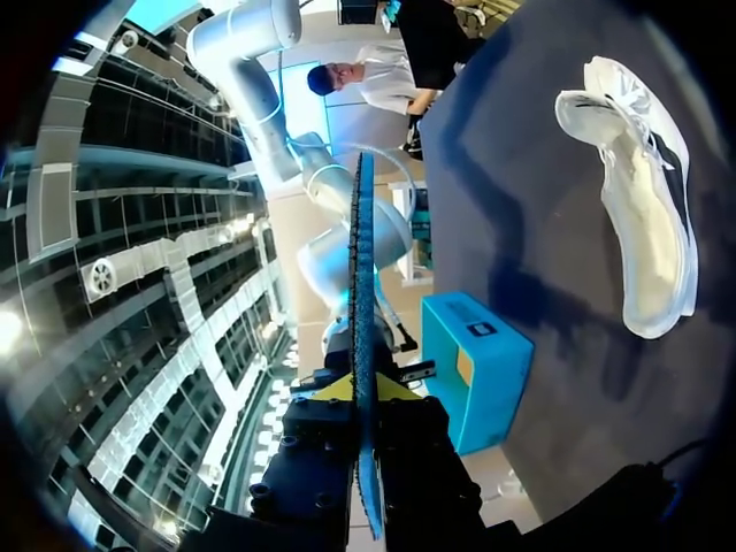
the spot at (415, 212) distance from lens (feet) = 5.7
Euclidean the spot at (269, 261)–the box at (477, 368) (feet) = 22.8
distance camera to the box at (477, 368) (feet) = 1.2
measured depth of the spot at (343, 358) (feet) = 0.7
camera depth of the spot at (436, 159) (feet) = 2.5
the spot at (236, 130) range from camera (feet) = 16.7
the spot at (269, 261) camera distance (feet) = 21.7
